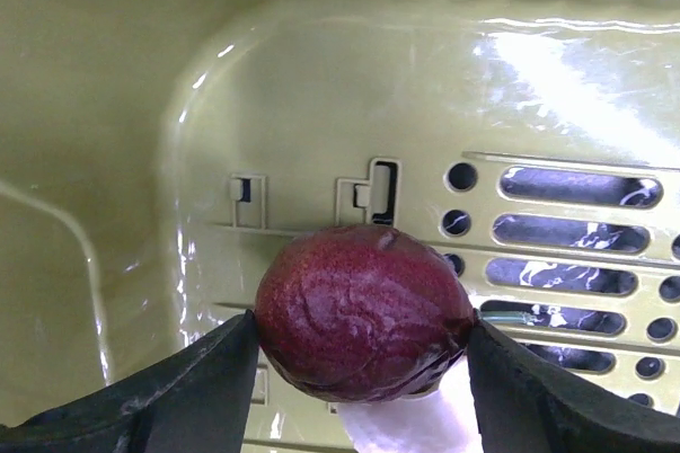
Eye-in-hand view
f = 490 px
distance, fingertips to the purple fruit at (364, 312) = 2 cm
